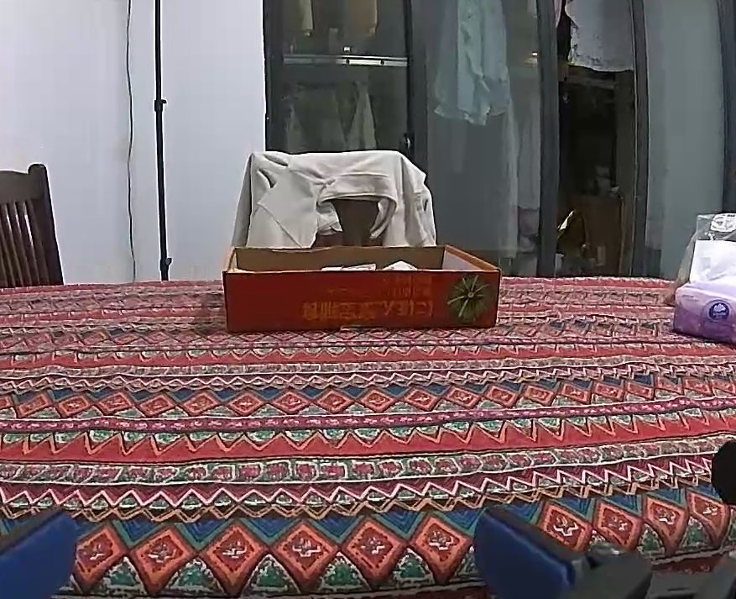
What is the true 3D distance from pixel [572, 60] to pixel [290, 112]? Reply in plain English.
The direct distance between pixel [572, 60] and pixel [290, 112] works out to 1.34 metres.

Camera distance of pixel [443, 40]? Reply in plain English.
Looking through the camera, pixel [443, 40] is about 2.44 metres away.

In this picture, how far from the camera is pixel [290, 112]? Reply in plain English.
The z-distance from the camera to pixel [290, 112] is 2.41 metres.

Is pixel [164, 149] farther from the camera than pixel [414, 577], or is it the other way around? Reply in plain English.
Checking pixel [164, 149] against pixel [414, 577], the farther from the camera turns out to be pixel [164, 149].

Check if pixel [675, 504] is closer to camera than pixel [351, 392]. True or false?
true

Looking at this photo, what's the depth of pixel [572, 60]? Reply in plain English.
The distance between the lens and pixel [572, 60] is 2.68 metres.

